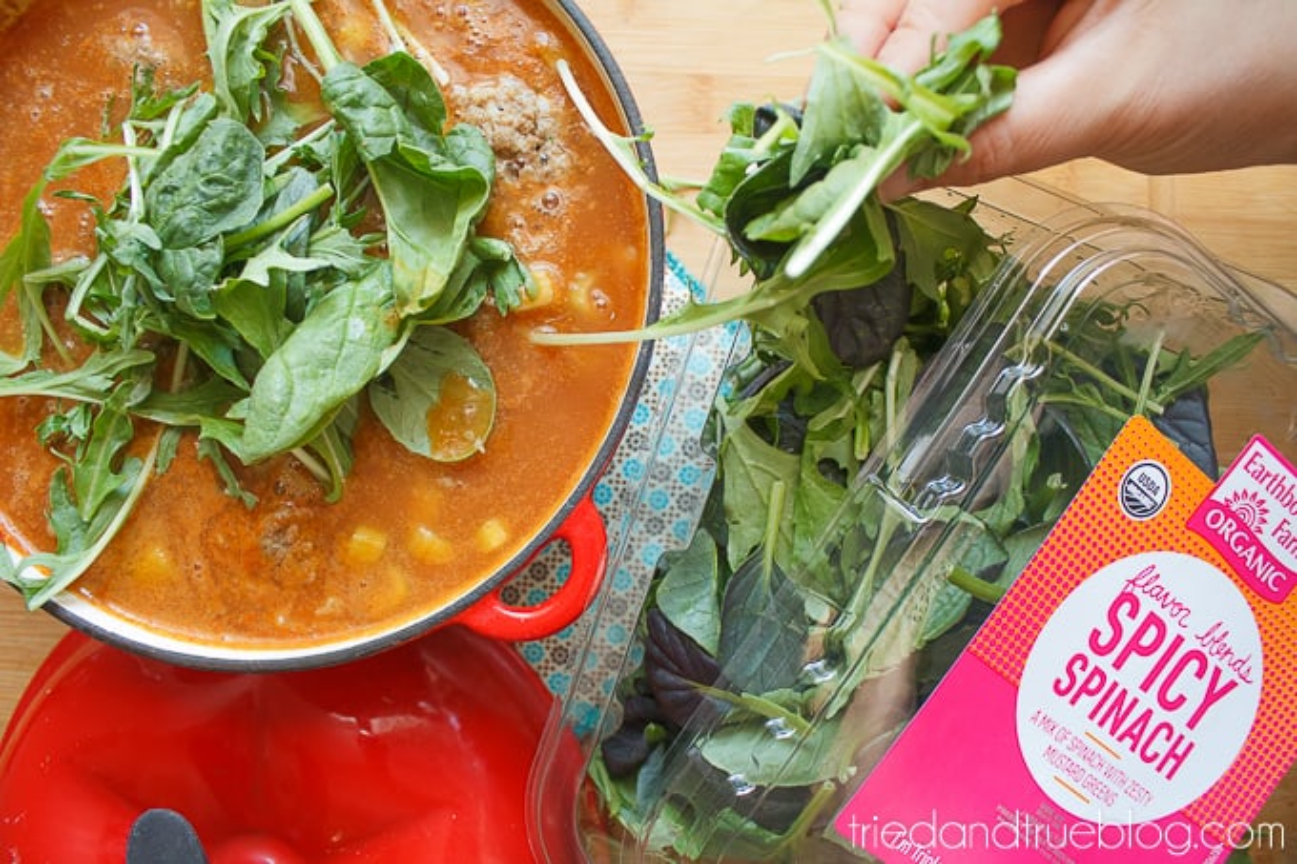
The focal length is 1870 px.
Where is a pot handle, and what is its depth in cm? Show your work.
Location: (563, 597)
Edge pixels: (491, 637), (605, 533)
Apparent size = sqrt((605 - 491)**2 + (637 - 533)**2) = 154 px
Physical size ~ 5.4 cm
Distance = focal length * physical size / apparent size = 1870 * 5.4 / 154 = 65.6 cm
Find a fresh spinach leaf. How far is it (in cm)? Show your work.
Location: (319, 365)
Edge pixels: (245, 460), (390, 271)
Apparent size = sqrt((390 - 245)**2 + (460 - 271)**2) = 238 px
Physical size ~ 7.7 cm
Distance = focal length * physical size / apparent size = 1870 * 7.7 / 238 = 60.5 cm
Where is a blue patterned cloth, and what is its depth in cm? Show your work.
Location: (634, 514)
Edge pixels: (569, 723), (702, 288)
Apparent size = sqrt((702 - 569)**2 + (723 - 288)**2) = 455 px
Physical size ~ 17.0 cm
Distance = focal length * physical size / apparent size = 1870 * 17.0 / 455 = 69.9 cm
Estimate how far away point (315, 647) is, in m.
0.643
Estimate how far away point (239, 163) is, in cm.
61.4
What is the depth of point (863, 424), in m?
0.635
